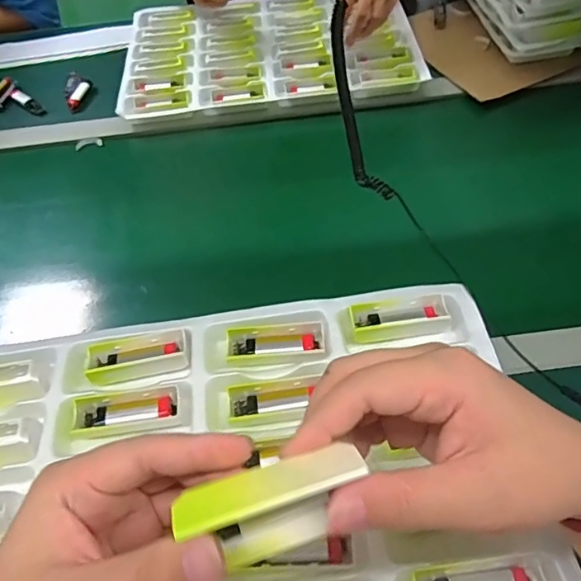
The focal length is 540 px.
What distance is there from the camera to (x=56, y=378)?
437 millimetres

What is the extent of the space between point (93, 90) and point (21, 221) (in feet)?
0.886

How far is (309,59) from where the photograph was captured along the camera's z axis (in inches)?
32.70

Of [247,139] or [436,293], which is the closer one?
[436,293]

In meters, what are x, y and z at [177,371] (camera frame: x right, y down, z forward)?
(-0.091, 0.065, 0.441)

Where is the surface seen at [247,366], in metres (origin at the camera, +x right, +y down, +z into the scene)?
(-0.033, 0.060, 0.430)

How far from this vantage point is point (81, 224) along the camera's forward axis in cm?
75.2

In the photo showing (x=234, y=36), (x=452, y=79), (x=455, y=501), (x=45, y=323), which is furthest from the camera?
(x=234, y=36)

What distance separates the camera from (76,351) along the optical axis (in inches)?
17.59

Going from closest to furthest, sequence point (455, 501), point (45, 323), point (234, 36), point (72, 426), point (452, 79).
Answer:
point (455, 501), point (72, 426), point (45, 323), point (452, 79), point (234, 36)

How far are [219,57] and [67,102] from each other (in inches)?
9.84

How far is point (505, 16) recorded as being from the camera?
30.37 inches

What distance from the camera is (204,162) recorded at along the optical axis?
0.809 metres

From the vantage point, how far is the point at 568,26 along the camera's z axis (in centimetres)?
78.0

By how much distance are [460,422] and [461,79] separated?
708 mm

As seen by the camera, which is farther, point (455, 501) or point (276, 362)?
point (276, 362)

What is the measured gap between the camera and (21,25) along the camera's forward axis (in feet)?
3.471

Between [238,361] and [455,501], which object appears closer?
[455,501]

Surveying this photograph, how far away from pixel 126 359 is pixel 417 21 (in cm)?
77.2

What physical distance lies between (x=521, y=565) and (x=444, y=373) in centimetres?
19.5

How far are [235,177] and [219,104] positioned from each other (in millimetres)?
110

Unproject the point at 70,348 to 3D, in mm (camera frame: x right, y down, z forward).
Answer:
(-180, 47, 448)

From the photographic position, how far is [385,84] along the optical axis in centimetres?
78.2
